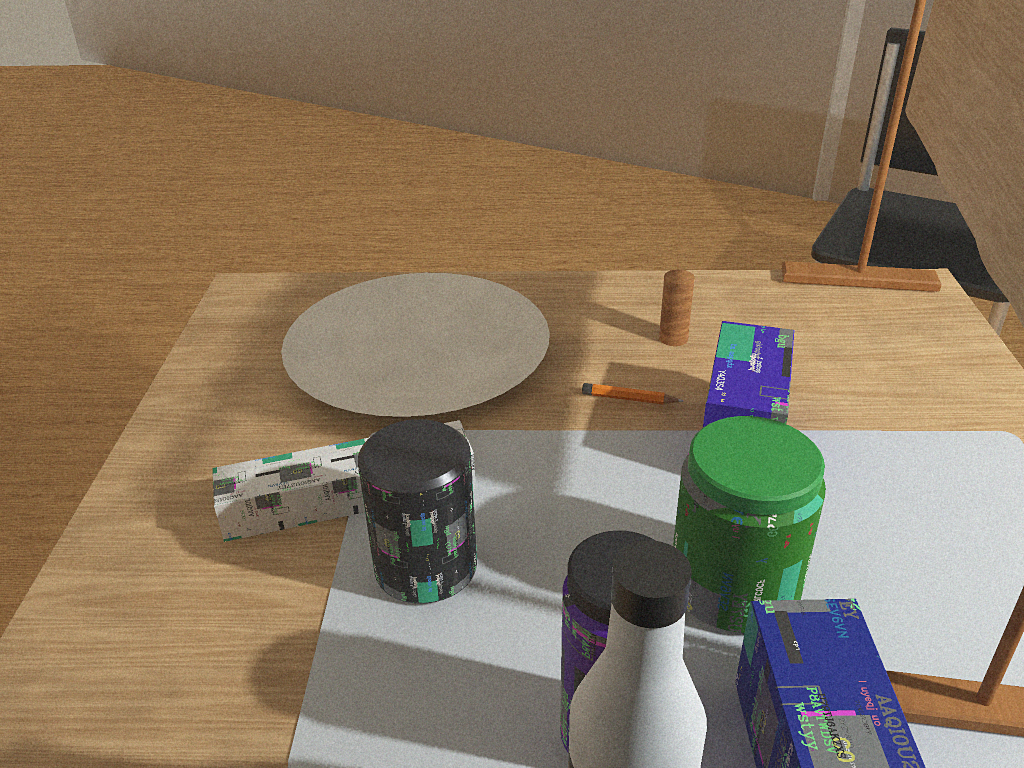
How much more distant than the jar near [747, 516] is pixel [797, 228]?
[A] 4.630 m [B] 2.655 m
B
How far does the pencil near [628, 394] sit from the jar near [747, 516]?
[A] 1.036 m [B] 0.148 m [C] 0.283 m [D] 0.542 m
C
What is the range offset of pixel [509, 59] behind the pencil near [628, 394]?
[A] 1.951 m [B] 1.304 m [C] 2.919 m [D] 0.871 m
C
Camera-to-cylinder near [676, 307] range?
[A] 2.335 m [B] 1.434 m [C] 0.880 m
C
